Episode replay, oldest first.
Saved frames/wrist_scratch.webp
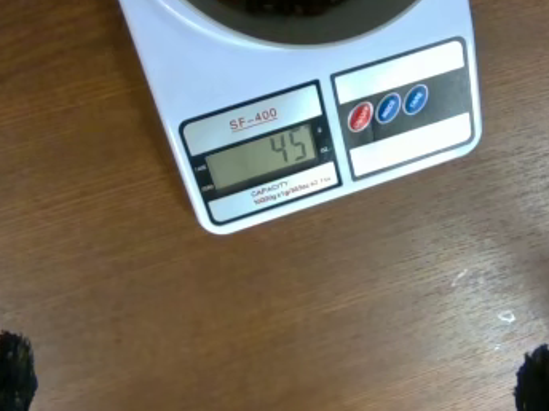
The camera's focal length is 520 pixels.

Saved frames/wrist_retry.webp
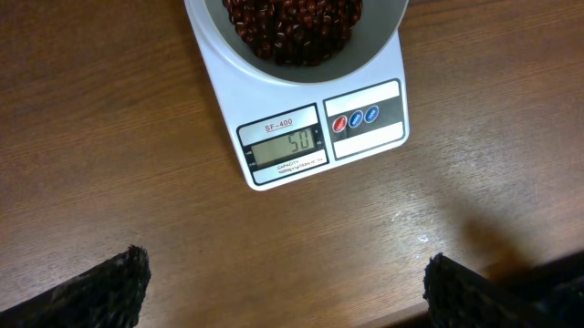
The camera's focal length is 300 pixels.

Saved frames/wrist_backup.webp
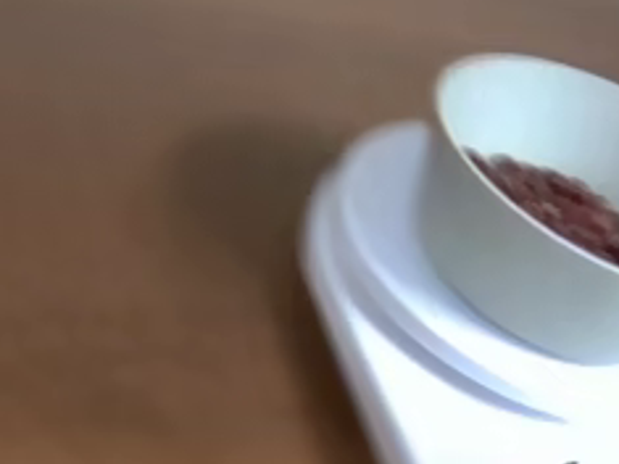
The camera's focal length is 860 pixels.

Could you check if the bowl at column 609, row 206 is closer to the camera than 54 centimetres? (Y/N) Y.
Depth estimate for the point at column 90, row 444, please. 24.6 centimetres.
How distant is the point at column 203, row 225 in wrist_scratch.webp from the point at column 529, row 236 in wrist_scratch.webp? 19.4 centimetres.
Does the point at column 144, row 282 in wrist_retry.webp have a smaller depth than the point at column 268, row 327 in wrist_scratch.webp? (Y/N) Y.
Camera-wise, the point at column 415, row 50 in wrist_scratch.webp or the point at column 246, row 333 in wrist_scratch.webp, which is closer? The point at column 415, row 50 in wrist_scratch.webp.
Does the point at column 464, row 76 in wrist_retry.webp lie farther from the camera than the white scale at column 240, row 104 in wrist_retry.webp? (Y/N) Y.
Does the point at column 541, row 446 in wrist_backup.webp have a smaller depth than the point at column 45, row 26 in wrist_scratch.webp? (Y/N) N.
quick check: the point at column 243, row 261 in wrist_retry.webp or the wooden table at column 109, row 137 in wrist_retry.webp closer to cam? The wooden table at column 109, row 137 in wrist_retry.webp.
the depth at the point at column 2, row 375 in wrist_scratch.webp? 8.7 centimetres.
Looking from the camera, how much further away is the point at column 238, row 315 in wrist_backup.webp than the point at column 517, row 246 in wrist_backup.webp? 4.7 centimetres.
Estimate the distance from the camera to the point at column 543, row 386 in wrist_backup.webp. 27.8 centimetres.
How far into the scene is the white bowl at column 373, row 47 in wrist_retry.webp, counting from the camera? 17.9 centimetres.
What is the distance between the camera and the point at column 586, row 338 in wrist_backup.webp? 27.1 centimetres.
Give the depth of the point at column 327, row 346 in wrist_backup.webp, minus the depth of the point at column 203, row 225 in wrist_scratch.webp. 5.5 centimetres.
